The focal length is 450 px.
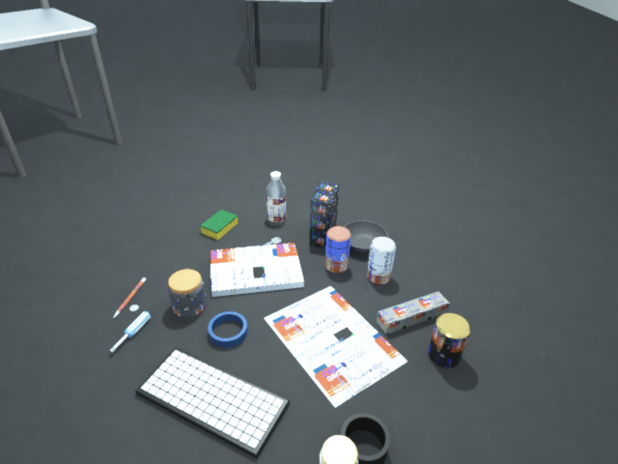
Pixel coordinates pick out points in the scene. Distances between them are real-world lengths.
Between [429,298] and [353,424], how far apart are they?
0.403 meters

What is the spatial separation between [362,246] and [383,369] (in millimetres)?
442

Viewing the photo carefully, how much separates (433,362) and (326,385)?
254 millimetres

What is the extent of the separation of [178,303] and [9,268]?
553mm

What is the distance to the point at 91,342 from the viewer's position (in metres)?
1.070

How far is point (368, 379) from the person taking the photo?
1.005 metres

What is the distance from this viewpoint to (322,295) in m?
1.210

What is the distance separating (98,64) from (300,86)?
110.9cm

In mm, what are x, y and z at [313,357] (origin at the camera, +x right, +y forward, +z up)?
(10, 1050, -290)

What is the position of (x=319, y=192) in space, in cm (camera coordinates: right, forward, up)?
(2.9, 131.3, 11.4)

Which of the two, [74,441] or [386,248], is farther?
[386,248]

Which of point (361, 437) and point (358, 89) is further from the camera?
point (358, 89)

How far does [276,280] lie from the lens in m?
1.220

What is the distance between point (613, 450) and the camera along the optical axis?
0.887m

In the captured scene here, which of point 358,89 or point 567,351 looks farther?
point 358,89

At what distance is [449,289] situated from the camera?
1239mm

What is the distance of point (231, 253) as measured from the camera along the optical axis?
1.306 m

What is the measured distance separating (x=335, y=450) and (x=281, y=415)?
0.608 feet

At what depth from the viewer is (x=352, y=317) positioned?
115.0cm

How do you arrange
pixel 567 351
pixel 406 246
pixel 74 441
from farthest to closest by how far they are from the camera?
1. pixel 406 246
2. pixel 567 351
3. pixel 74 441

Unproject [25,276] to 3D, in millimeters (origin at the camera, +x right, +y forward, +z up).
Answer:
(-779, 1243, -123)

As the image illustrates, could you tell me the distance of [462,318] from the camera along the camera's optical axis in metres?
1.008

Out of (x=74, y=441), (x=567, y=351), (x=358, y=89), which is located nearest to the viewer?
(x=74, y=441)
